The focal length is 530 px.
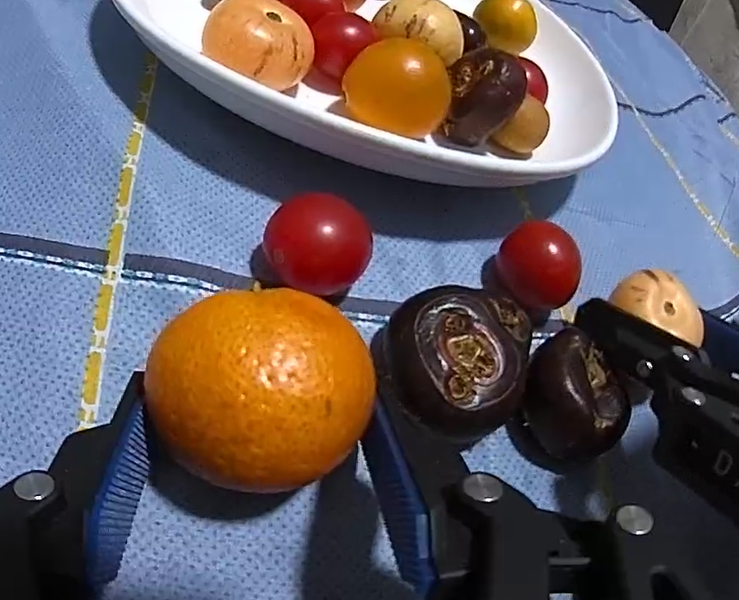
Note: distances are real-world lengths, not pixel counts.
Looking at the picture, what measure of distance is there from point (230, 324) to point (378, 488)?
1.75 inches

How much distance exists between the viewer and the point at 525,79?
0.190m

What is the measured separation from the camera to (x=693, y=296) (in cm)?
23.3

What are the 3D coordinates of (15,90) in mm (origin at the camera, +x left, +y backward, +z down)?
(130, -154, -79)

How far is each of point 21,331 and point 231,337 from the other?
0.222 ft

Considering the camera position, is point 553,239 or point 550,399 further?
point 553,239

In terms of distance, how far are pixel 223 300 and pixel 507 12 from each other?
23.7cm

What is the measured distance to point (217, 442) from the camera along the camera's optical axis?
9.3cm

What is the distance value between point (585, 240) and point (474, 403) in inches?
4.90

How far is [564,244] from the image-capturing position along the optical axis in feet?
0.547

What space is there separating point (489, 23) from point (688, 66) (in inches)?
12.34

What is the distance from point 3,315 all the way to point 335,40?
15.0 centimetres

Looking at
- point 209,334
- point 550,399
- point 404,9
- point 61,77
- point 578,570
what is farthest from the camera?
point 404,9

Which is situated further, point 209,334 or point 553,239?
point 553,239

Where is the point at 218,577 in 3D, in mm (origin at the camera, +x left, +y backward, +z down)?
(31, -106, 64)

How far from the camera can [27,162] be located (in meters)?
0.142

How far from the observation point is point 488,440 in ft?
0.489

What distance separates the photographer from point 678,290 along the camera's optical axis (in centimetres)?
16.7

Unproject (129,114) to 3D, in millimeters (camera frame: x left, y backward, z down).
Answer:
(84, -167, -66)

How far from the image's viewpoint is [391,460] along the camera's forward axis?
94 millimetres

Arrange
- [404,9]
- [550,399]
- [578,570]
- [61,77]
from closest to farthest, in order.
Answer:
[578,570] < [550,399] < [61,77] < [404,9]

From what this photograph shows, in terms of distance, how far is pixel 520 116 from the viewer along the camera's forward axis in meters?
0.198

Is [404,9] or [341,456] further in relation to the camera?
[404,9]
